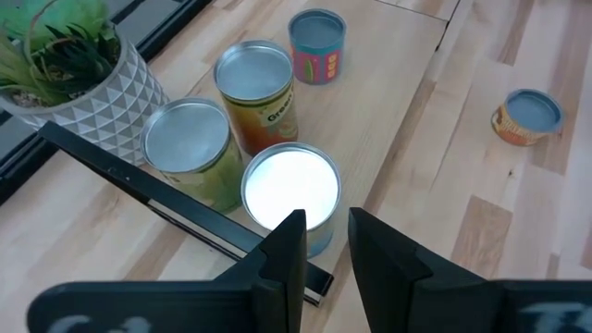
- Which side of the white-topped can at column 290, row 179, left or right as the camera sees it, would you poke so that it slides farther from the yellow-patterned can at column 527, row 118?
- Right
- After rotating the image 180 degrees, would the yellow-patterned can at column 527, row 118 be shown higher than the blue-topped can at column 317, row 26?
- Yes
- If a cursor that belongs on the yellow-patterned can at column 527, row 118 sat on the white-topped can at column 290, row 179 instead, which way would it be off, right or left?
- Left
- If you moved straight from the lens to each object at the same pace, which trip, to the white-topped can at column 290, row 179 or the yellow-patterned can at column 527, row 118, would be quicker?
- The white-topped can
